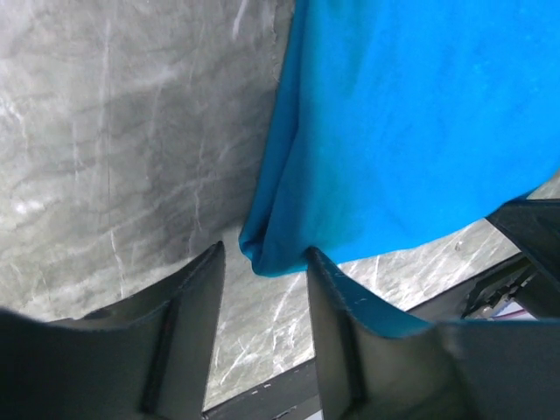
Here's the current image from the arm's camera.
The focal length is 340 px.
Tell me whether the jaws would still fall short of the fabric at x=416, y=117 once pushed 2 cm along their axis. yes
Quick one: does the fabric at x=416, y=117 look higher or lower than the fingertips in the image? higher
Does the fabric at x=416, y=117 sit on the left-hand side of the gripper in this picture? no
